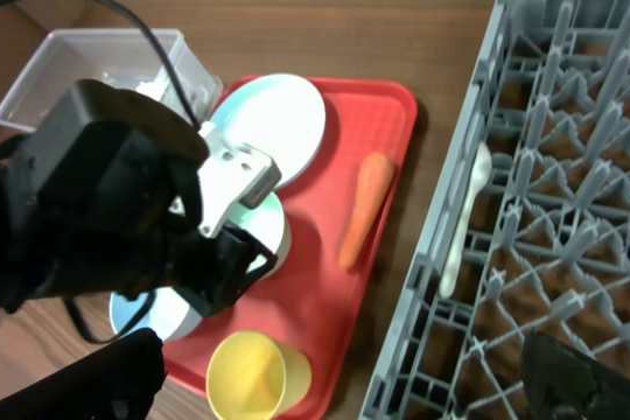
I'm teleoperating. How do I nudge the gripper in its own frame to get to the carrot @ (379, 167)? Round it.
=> Right: 4 cm / down: 6 cm / forward: 31 cm.
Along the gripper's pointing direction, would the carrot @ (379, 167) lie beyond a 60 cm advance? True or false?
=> False.
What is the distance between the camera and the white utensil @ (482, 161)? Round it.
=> 36 cm.
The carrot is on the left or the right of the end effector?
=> Right.
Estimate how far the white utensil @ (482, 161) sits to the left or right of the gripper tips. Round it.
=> Right: 13 cm.
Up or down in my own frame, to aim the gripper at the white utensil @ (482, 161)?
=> Down.
